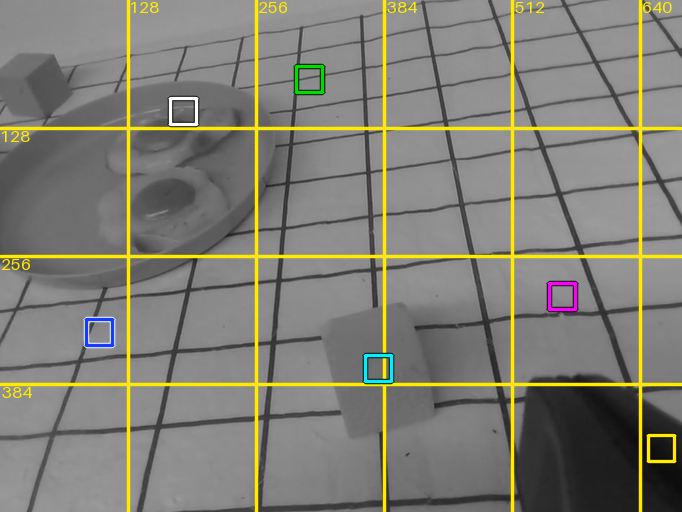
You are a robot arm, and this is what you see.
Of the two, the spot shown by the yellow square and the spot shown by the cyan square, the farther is the spot shown by the cyan square.
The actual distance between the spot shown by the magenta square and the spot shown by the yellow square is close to 22.0cm.
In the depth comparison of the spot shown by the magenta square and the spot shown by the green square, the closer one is the spot shown by the magenta square.
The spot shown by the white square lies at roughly 46.0cm from the camera.
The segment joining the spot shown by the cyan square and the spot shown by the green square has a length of 29.0cm.
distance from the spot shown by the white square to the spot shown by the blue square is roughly 19.0cm
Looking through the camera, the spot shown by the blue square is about 33.2cm away.
